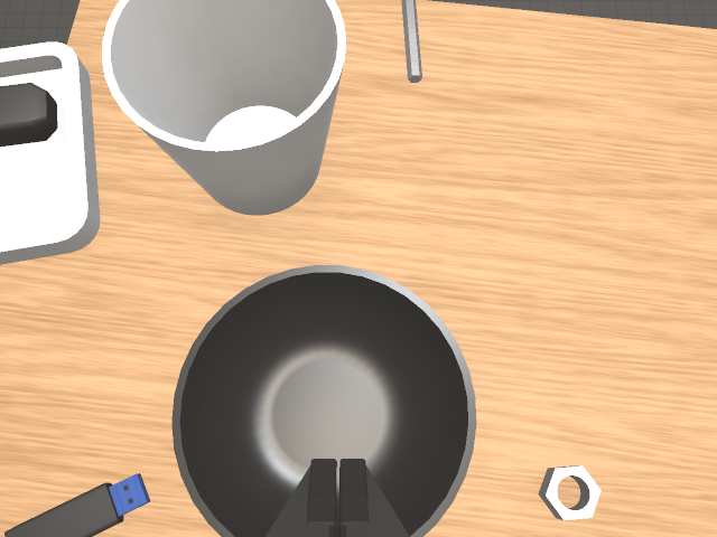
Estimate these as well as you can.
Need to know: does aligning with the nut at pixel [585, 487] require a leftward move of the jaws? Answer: No.
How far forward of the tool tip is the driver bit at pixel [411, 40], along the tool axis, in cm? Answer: 16.5
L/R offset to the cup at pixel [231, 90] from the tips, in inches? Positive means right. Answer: -1.9
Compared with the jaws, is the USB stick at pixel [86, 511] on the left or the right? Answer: left
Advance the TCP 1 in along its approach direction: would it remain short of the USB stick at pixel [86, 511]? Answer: Yes.
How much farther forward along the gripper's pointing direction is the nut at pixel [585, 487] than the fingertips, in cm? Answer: 5.4
